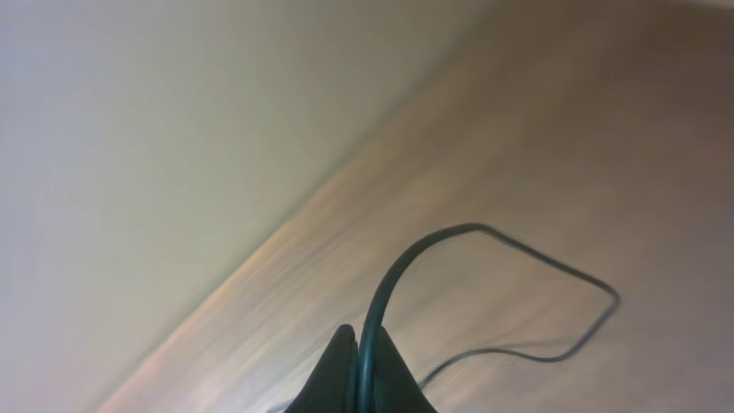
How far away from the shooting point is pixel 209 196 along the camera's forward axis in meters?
0.564

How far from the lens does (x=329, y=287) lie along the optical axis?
52.4cm

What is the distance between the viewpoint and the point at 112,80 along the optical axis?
0.420m

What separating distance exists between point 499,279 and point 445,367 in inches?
4.28

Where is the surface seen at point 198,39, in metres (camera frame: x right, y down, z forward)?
(-0.191, -0.193, 0.429)

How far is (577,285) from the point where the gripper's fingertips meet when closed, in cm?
33.2

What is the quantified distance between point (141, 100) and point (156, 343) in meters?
0.481

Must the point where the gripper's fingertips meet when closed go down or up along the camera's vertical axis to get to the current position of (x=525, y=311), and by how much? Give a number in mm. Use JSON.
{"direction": "down", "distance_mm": 70}

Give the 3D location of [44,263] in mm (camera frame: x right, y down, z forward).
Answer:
(-453, 82, 522)

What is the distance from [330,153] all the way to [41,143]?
1.206ft

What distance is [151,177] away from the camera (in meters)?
0.509

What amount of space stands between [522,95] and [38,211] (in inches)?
25.47

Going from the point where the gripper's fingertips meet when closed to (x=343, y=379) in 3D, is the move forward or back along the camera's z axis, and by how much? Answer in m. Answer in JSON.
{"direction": "back", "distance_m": 0.030}

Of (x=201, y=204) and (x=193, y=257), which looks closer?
(x=201, y=204)

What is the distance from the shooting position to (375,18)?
19.62 inches

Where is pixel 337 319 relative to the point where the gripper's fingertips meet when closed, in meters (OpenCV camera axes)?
(-0.034, 0.116, 0.397)

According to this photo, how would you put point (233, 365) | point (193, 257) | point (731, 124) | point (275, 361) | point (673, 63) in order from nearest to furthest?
point (731, 124)
point (673, 63)
point (275, 361)
point (233, 365)
point (193, 257)

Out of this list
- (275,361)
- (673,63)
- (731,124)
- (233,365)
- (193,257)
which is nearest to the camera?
(731,124)

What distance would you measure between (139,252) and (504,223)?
534mm

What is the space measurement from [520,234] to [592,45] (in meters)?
0.266

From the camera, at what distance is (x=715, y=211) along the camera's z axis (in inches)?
12.57

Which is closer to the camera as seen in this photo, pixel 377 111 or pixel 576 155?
pixel 576 155

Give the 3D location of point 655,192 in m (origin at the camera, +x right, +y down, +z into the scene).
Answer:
(0.279, -0.013, 0.351)

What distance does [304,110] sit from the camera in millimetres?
539

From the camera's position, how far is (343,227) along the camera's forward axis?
561mm

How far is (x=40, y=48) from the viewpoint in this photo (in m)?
0.378

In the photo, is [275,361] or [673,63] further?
[275,361]
